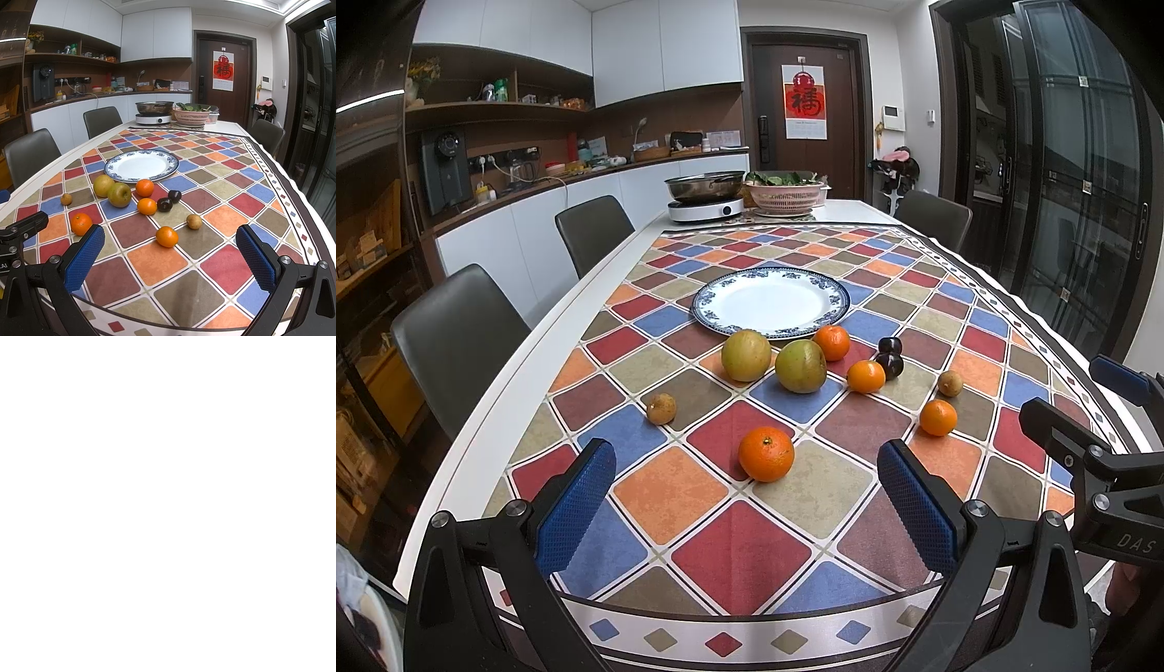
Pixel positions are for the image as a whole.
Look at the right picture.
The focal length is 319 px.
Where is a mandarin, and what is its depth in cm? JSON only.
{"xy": [766, 454], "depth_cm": 20.8}
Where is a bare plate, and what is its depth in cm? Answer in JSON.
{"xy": [770, 302], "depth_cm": 44.3}
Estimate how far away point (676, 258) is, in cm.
65.5
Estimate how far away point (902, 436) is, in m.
0.24
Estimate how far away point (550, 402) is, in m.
0.30
